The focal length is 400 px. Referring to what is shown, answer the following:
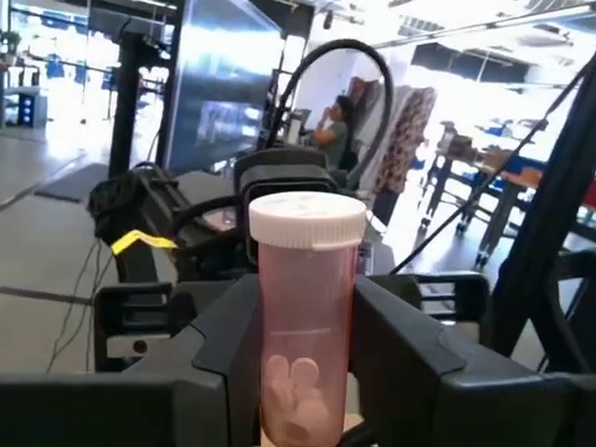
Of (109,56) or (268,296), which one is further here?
(109,56)

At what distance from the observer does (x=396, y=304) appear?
0.281 feet

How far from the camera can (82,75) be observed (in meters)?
4.424

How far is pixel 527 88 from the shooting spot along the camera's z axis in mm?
4340

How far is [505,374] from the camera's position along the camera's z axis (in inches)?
2.34

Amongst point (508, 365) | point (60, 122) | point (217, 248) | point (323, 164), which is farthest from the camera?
point (60, 122)

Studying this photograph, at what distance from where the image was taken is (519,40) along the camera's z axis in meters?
4.309

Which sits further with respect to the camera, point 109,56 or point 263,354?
point 109,56

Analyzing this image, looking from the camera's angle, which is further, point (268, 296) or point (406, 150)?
point (406, 150)

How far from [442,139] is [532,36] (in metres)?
1.361

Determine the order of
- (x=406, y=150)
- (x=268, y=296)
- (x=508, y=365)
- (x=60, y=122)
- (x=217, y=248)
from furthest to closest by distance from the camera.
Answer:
(x=60, y=122)
(x=406, y=150)
(x=217, y=248)
(x=268, y=296)
(x=508, y=365)

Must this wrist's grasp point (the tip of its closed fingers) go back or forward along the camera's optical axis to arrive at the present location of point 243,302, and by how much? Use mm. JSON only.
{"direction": "back", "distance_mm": 24}

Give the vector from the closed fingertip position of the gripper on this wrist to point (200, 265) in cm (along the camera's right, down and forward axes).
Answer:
(-7.6, 1.2, 19.5)

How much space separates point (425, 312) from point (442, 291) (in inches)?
0.56

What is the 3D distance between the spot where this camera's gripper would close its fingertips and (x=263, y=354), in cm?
2.2

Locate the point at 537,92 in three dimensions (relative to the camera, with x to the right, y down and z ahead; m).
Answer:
(2.453, -1.350, 4.351)

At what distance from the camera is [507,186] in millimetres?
4204

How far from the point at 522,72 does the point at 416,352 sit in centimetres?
518.8

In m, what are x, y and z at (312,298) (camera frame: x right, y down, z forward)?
(0.003, 0.016, 0.089)

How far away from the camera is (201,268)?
0.305 metres

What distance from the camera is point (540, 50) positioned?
4.308m

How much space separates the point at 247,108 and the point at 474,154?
144.01 inches

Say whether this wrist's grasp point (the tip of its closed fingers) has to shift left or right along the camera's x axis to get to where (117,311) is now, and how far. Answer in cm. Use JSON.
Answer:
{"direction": "left", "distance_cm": 9.1}

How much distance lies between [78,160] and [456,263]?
13.640ft

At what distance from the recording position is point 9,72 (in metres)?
4.269

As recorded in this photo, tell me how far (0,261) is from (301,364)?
9.429ft

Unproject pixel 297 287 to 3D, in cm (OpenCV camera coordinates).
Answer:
(0.0, 1.4, 8.8)
